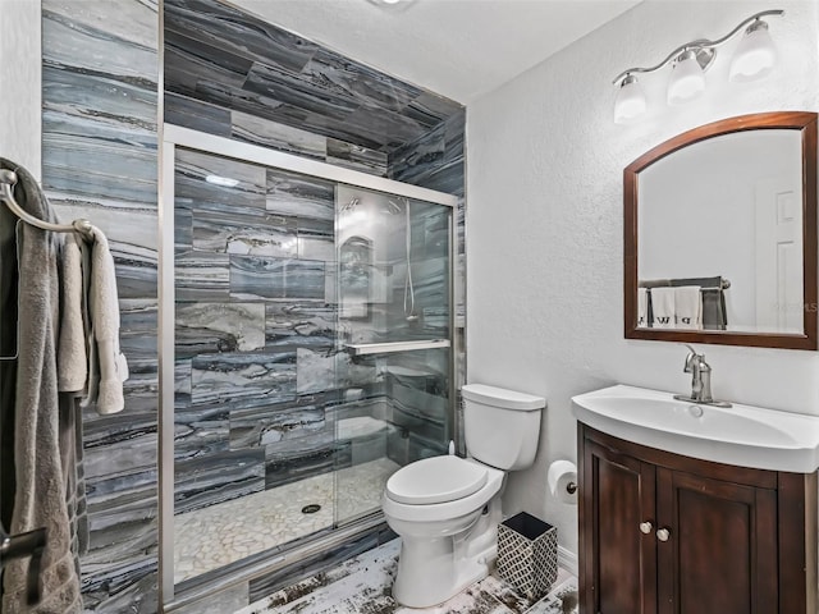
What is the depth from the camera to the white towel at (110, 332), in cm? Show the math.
Edge pixels: (99, 228), (109, 415)
Actual size parallel to the image plane ≈ 39.3 cm
Size in the image = √((109 - 99)² + (415 - 228)²) = 187 px
Focal length ≈ 400 px
Distance from the camera = focal length × actual size / size in the image = 400 × 39.3 / 187 = 84.1 cm
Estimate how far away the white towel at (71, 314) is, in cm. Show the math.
Edge pixels: (73, 233), (72, 393)
Actual size parallel to the image plane ≈ 31.3 cm
Size in the image = √((73 - 72)² + (393 - 233)²) = 160 px
Distance from the camera = focal length × actual size / size in the image = 400 × 31.3 / 160 = 78.2 cm
